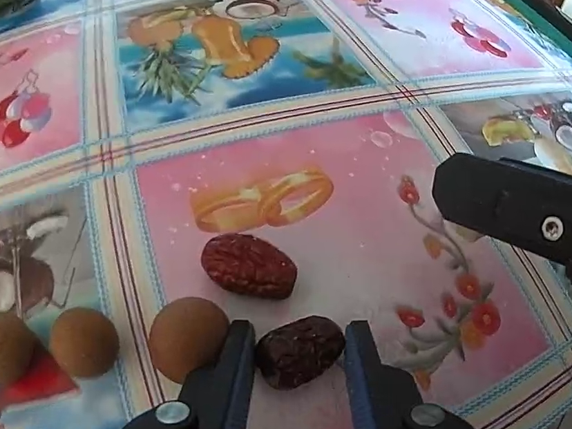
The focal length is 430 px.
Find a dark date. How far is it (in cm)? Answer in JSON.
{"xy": [300, 351], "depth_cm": 11.0}
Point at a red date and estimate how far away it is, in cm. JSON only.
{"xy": [248, 266], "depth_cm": 12.2}
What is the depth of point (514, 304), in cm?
13.8
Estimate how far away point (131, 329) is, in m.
0.121
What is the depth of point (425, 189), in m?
0.163
